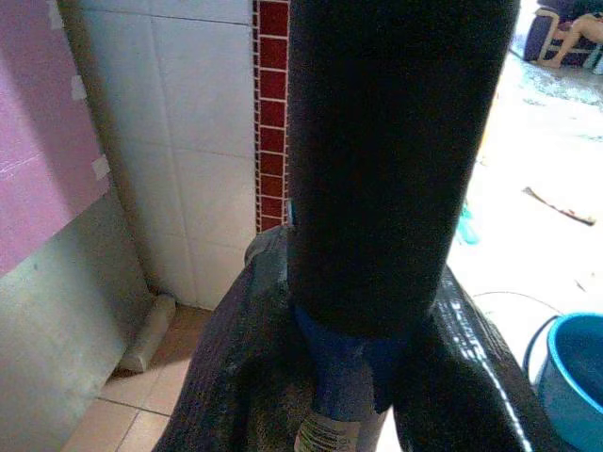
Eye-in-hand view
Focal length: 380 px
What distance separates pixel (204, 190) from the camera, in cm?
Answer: About 81.0 centimeters.
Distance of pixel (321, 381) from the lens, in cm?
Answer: Around 6.7 centimeters.
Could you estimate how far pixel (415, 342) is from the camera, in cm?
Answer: Close to 6.3 centimeters.
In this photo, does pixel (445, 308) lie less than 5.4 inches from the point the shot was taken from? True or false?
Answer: True.
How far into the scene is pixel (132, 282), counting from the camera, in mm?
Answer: About 852 millimeters.
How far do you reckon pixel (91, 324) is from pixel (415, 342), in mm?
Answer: Roughly 827 millimeters.
